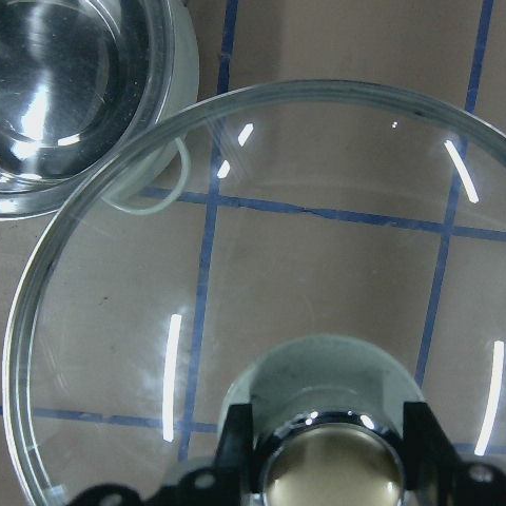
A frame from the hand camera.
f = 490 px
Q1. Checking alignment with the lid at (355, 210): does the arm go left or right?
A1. Right.

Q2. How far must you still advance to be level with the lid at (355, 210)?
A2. 33.3 centimetres.

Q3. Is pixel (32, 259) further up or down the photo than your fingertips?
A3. Up.

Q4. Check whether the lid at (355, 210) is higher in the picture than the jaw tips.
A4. Yes.

